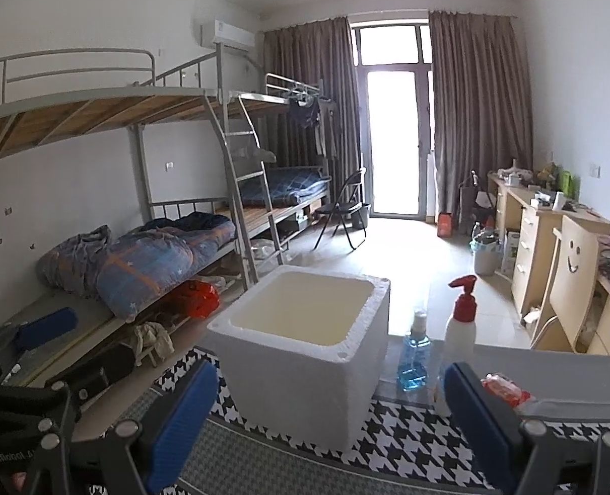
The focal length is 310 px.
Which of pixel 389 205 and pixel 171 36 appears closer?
pixel 171 36

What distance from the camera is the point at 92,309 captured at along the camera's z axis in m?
1.31

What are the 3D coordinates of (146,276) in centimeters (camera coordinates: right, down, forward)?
(-71.6, 11.5, 125.7)

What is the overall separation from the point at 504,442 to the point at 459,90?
3.85 metres

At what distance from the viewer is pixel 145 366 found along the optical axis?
1535 mm

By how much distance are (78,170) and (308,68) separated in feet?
9.69

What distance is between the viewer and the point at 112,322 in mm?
1233

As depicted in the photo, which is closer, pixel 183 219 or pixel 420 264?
pixel 183 219

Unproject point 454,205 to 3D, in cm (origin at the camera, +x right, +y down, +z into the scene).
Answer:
(171.0, -51.5, 327.1)

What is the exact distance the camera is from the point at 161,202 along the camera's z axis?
2413 mm

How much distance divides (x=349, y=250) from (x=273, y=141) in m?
2.03

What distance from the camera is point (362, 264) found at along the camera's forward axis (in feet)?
8.75

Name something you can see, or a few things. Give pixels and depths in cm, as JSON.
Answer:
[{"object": "chair", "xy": [575, 268], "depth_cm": 81.0}, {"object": "blue spray bottle", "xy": [413, 362], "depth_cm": 38.8}, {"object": "red packet", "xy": [504, 387], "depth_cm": 34.0}]

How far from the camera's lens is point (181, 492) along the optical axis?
26.6cm

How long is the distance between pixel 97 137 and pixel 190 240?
128.2cm

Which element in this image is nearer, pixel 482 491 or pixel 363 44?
pixel 482 491

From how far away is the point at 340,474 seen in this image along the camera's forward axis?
0.29 m

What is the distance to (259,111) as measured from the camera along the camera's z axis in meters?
3.08
